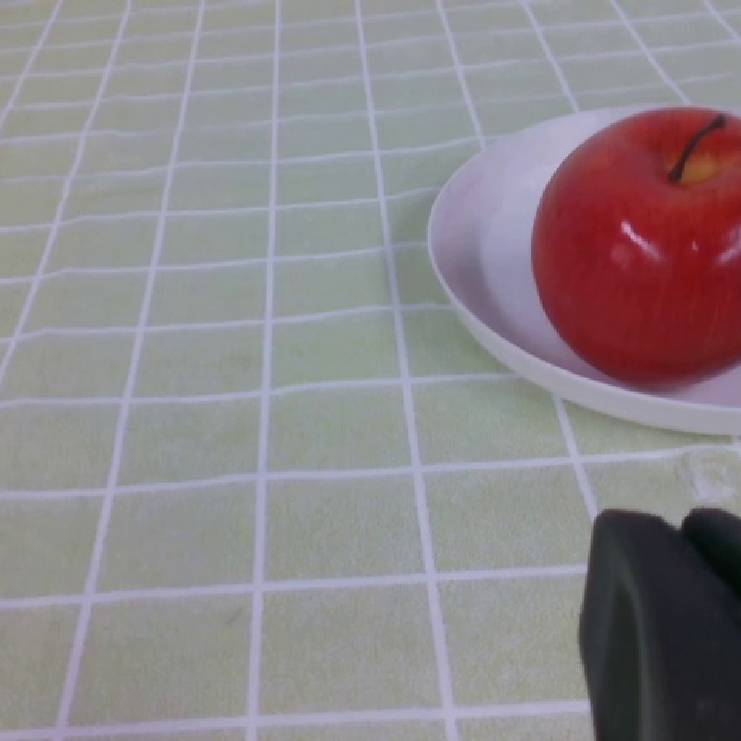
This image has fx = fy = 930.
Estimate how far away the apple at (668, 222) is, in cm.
27.3
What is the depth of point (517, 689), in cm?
23.4
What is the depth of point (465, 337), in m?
0.333
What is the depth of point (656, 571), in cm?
9.2
